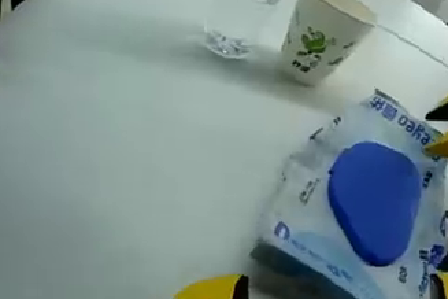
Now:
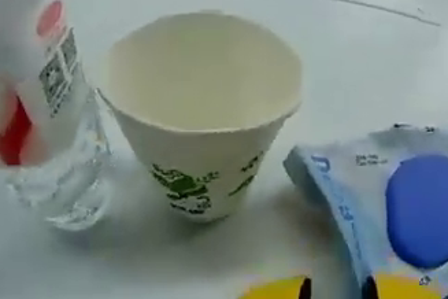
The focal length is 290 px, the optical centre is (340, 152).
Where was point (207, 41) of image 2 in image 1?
[338, 0]
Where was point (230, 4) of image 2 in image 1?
hidden
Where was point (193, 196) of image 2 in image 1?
[314, 54]
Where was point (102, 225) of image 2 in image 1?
[240, 61]
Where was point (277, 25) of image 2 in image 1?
hidden
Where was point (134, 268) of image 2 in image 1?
[256, 82]
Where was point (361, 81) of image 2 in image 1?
[392, 73]
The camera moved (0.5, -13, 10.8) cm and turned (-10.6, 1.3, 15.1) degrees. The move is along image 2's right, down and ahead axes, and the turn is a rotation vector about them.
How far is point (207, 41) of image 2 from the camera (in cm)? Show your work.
Match in image 1: (338, 0)
Lens distortion: too large to triangulate
Depth ~ 10.3 cm
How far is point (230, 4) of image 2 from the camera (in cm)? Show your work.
Match in image 1: hidden, so can't triangulate
Depth ~ 25.9 cm
